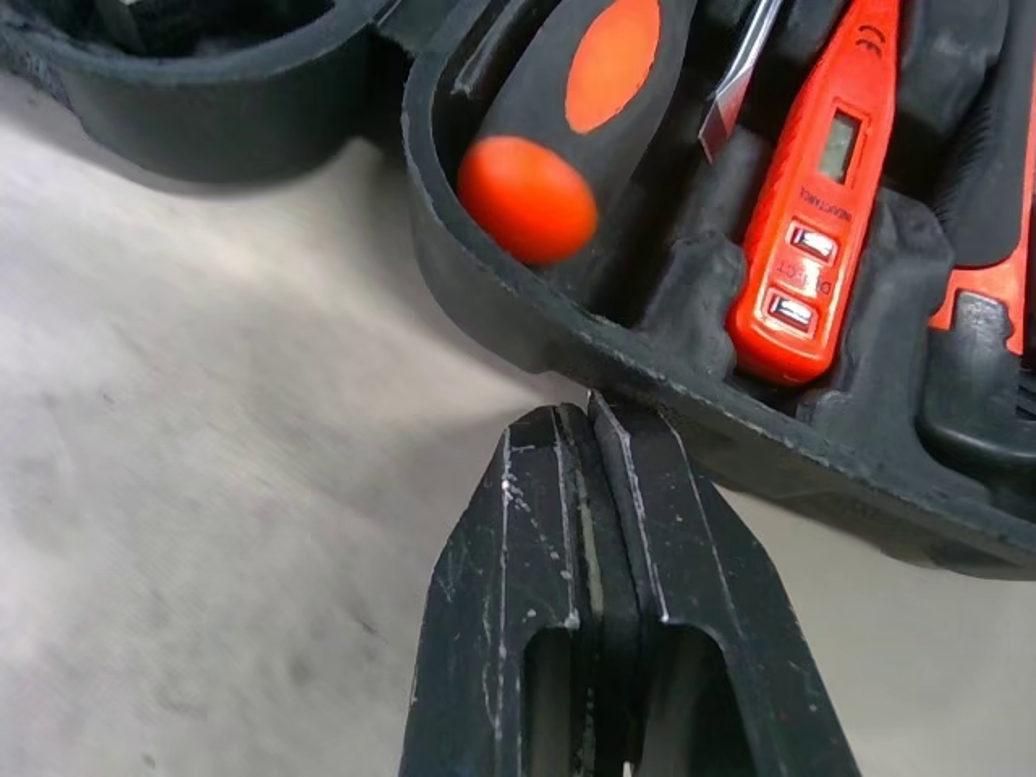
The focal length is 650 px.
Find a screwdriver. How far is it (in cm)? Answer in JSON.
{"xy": [577, 112], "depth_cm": 9.2}
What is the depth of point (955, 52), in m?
0.12
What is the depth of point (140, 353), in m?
0.10
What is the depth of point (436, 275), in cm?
9.6
